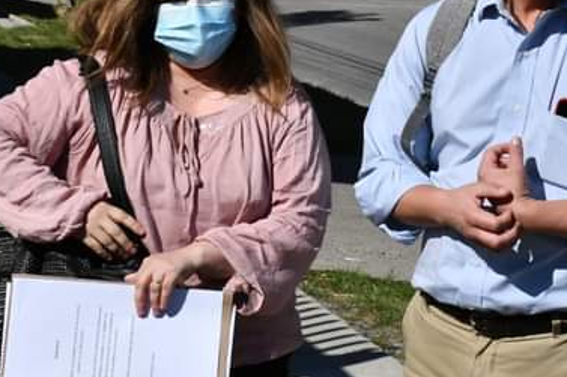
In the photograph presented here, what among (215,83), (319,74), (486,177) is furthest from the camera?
(319,74)

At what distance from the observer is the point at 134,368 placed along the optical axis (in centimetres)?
266

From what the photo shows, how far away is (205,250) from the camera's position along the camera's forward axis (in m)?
2.69

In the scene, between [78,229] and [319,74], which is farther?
[319,74]

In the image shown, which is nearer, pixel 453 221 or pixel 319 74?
pixel 453 221

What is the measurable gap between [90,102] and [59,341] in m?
0.50

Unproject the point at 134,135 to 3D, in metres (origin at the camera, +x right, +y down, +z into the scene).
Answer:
(-0.30, -0.11, 2.81)

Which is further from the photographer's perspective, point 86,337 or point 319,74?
point 319,74

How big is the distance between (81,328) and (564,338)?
917mm

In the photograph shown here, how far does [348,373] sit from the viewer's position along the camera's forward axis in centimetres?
529

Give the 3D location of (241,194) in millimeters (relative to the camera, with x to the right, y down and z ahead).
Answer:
(-85, 12, 2789)

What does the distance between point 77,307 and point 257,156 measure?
472 millimetres

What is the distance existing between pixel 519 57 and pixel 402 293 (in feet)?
13.4

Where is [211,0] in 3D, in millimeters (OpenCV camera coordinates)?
(-151, -392, 2860)

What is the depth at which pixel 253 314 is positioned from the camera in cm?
278

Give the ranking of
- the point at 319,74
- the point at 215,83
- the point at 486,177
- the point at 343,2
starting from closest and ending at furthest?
the point at 486,177 → the point at 215,83 → the point at 319,74 → the point at 343,2

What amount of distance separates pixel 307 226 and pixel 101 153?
444 mm

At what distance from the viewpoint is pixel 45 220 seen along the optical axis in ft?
8.93

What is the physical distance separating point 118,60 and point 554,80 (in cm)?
92

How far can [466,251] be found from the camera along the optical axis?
2.63 metres

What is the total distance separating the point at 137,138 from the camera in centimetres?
281

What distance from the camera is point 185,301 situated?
2.67 m

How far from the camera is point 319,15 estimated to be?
2293cm
